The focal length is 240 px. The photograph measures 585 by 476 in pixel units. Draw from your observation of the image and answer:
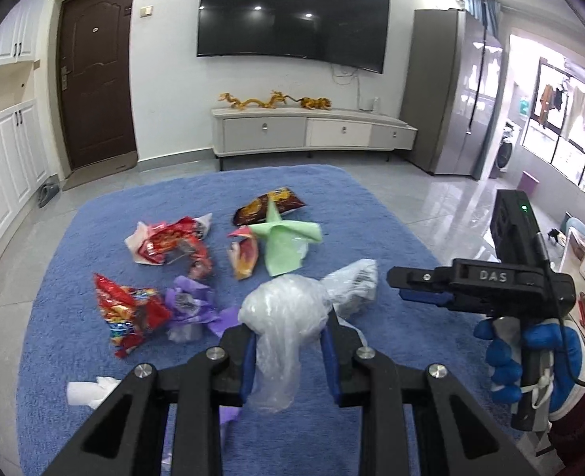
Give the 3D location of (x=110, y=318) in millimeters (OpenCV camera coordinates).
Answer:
(-149, 64, 150)

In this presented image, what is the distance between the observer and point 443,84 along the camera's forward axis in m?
1.525

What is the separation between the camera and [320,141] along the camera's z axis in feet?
5.701

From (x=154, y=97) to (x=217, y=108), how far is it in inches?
19.22

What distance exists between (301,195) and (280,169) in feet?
0.367

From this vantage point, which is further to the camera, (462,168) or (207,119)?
(462,168)

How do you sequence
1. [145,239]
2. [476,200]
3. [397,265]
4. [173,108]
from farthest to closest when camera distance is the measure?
1. [476,200]
2. [173,108]
3. [397,265]
4. [145,239]

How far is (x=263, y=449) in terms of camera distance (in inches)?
5.14

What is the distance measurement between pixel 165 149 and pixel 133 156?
582mm

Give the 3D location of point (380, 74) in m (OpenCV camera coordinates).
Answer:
(0.821, -1.531, 1.788)

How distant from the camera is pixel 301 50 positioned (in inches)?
55.88

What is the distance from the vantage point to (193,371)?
0.228 feet

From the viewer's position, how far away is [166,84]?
1.287 meters

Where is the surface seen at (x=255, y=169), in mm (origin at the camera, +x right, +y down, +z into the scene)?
(-77, -143, 489)

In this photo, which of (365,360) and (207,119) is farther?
(207,119)

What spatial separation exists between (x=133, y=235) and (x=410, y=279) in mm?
310

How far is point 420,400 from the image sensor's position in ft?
0.213

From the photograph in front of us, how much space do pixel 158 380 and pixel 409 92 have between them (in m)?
2.673

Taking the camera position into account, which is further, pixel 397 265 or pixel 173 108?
pixel 173 108

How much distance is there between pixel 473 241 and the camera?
1217mm

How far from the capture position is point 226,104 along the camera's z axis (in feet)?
5.028

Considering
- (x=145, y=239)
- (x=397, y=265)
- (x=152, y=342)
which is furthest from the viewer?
(x=397, y=265)

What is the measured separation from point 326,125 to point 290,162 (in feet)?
1.317
